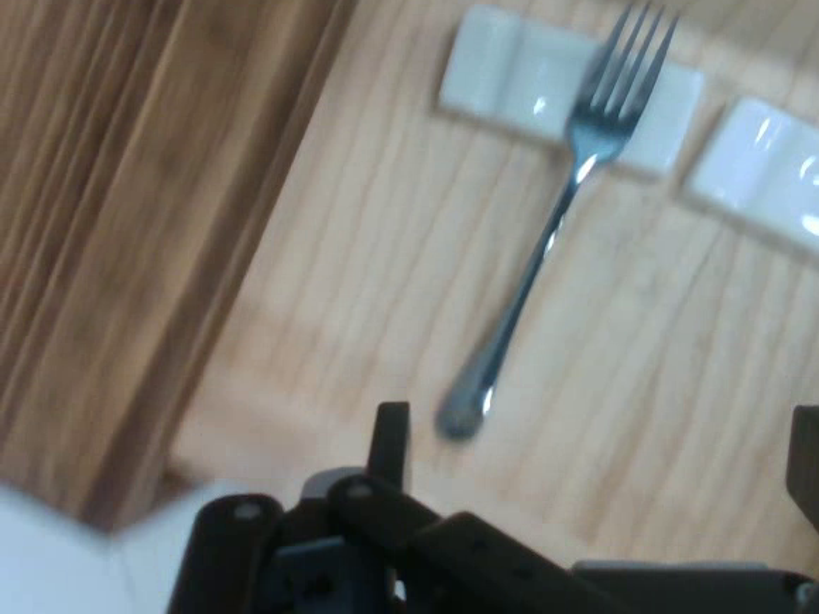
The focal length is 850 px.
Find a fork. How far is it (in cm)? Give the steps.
Location: (613, 95)
Endpoints: (457, 439), (628, 62)
Size in pixels = √((628 − 457)² + (439 − 62)²) = 414 px
Physical size ≈ 18.3 cm
Distance from the camera = focal length × physical size / size in pixels = 850 × 18.3 / 414 = 37.6 cm
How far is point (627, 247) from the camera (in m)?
0.382
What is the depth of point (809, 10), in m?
0.369
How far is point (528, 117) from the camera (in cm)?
37.1
